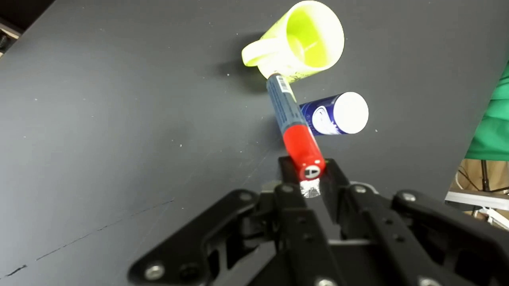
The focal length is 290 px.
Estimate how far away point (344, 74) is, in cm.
49.5
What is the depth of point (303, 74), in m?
0.372
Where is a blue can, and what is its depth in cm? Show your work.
Pixel: (336, 114)
Edge pixels: (331, 96), (340, 133)
Apparent size = √((340 - 331)² + (133 - 96)²) = 38 px
Actual size ≈ 5.0 cm
Depth = focal length × actual size / apparent size = 290 × 5.0 / 38 = 38.2 cm
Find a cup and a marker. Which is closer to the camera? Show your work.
Cup: at (283, 47), depth ≈ 34.1 cm
Marker: at (303, 149), depth ≈ 16.4 cm
Compare the depths: 16.4 < 34.1
Answer: marker
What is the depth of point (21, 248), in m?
0.327
